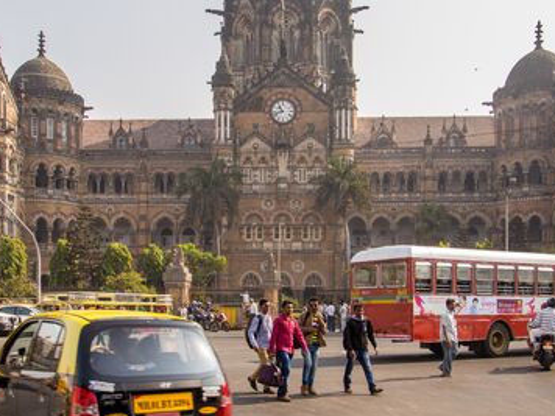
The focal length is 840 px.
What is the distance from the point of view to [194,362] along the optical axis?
8375 millimetres

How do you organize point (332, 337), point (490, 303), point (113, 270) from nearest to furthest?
point (490, 303) → point (332, 337) → point (113, 270)

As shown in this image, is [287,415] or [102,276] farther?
[102,276]

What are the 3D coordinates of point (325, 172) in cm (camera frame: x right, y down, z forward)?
(358, -270, 6359)

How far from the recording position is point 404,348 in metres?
29.1

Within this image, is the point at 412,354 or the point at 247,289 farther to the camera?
the point at 247,289

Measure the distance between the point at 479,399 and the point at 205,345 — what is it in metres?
8.64

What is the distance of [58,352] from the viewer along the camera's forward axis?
26.8ft

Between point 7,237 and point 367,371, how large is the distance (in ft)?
126

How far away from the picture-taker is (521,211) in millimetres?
64204

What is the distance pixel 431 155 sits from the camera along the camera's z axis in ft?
223

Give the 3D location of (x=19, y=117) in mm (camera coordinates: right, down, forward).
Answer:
(-19870, -6964, 64482)

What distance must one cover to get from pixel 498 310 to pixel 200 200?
37.7 metres

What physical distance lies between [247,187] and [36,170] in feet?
54.5

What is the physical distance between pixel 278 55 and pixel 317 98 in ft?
32.5

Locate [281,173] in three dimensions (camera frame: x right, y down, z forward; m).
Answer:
(0.29, -2.62, 64.39)

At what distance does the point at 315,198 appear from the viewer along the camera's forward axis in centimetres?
6320

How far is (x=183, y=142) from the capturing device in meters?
72.1

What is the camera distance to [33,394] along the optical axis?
332 inches

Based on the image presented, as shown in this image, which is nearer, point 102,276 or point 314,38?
point 102,276

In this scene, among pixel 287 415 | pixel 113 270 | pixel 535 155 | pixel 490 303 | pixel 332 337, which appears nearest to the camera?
pixel 287 415

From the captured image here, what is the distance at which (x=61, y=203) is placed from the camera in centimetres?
6617

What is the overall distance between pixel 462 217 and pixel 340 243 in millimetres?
10785
